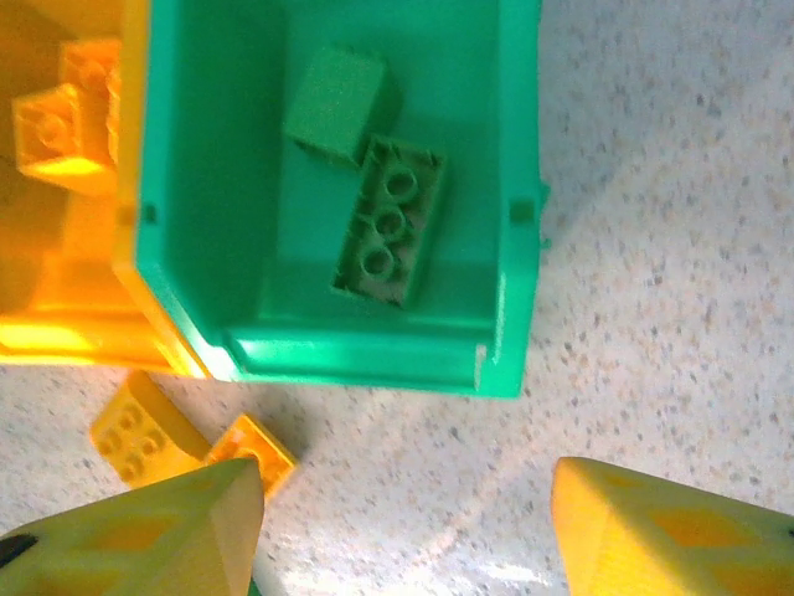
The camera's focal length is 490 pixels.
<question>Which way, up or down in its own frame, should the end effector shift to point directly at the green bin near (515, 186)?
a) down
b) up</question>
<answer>b</answer>
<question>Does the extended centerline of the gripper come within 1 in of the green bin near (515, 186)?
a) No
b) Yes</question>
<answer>a</answer>
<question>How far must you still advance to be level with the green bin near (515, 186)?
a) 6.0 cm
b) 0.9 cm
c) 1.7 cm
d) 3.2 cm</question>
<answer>a</answer>
